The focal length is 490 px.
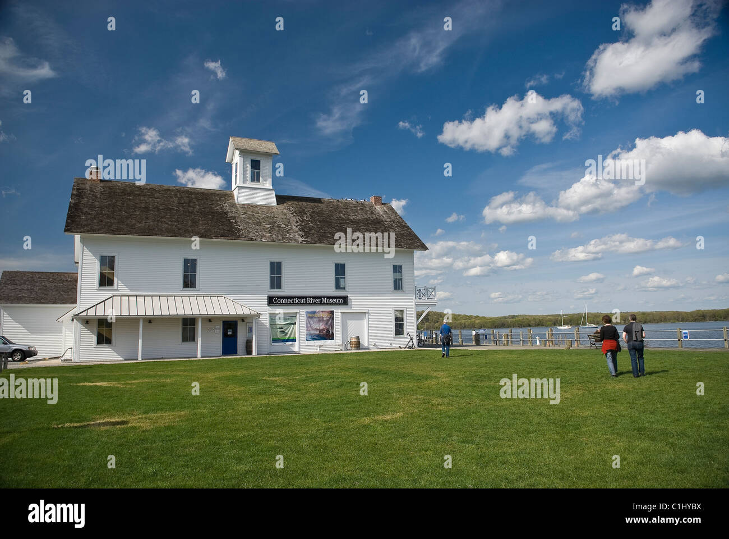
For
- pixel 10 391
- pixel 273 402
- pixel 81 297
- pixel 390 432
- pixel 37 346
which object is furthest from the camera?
pixel 37 346

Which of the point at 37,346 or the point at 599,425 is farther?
the point at 37,346

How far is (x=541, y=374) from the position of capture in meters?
14.6

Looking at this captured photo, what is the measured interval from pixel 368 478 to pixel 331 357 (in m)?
18.1

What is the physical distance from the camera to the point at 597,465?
20.9ft

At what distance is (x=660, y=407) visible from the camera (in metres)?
9.62

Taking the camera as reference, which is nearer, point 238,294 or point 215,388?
point 215,388

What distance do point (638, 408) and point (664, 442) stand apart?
100 inches

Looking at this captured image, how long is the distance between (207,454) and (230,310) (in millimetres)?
20303

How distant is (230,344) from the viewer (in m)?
28.0

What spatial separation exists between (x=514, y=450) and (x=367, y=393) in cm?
560

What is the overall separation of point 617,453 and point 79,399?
463 inches

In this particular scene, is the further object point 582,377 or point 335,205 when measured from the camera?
point 335,205

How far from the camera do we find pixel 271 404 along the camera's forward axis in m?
11.1

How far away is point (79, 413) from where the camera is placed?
10172 mm

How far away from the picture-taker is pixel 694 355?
18.8 meters

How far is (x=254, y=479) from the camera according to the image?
20.1 ft

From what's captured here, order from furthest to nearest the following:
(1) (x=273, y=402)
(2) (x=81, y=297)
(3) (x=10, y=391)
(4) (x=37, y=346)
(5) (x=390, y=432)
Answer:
(4) (x=37, y=346)
(2) (x=81, y=297)
(3) (x=10, y=391)
(1) (x=273, y=402)
(5) (x=390, y=432)

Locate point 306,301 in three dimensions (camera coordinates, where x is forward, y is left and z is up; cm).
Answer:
(2983, 356, -195)

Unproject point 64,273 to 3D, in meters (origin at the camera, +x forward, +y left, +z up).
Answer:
(34.47, 21.31, -0.30)

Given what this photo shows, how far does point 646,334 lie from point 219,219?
110 feet

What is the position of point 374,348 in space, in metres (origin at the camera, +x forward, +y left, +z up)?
(31.31, -0.67, -5.11)

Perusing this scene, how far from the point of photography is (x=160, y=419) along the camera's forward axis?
9.54 meters
